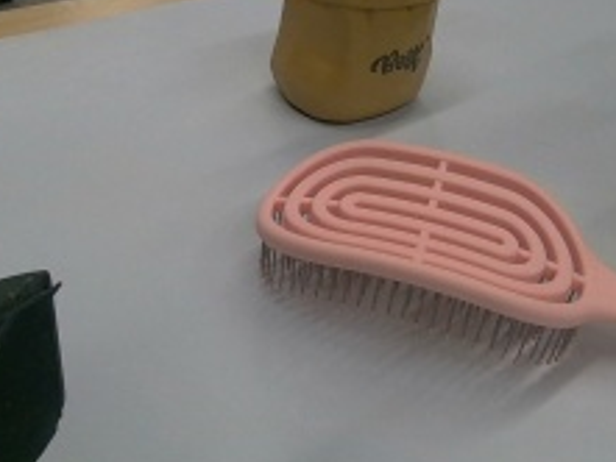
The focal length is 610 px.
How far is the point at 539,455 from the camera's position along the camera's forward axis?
181 mm

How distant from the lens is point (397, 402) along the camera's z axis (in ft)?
0.629

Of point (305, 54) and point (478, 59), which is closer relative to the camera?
point (305, 54)

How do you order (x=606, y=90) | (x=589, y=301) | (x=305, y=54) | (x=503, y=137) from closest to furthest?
(x=589, y=301) < (x=305, y=54) < (x=503, y=137) < (x=606, y=90)

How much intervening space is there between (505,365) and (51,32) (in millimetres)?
339

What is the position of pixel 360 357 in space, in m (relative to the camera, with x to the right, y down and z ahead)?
(0.018, 0.043, 0.204)

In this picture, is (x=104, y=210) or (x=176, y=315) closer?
(x=176, y=315)

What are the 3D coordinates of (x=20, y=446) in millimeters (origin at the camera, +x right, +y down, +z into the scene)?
(-37, 28, 76)

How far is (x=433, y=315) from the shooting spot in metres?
0.217

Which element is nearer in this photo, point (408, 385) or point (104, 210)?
point (408, 385)

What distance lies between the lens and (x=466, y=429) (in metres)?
0.186

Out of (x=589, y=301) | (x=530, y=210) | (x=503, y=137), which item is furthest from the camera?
(x=503, y=137)

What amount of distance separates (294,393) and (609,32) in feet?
1.293

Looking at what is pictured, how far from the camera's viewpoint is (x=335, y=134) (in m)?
0.313

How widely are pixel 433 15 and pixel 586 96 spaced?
0.399ft

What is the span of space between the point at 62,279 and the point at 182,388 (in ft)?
0.222

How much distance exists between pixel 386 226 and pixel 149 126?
0.156 metres

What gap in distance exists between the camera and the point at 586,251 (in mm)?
213

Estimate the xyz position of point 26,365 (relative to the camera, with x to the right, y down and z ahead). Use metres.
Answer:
(-0.037, 0.018, 0.077)

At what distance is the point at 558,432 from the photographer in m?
0.188

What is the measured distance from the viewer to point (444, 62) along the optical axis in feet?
1.279

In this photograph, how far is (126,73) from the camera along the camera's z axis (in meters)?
0.347

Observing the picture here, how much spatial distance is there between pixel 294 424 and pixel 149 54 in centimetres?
26.6
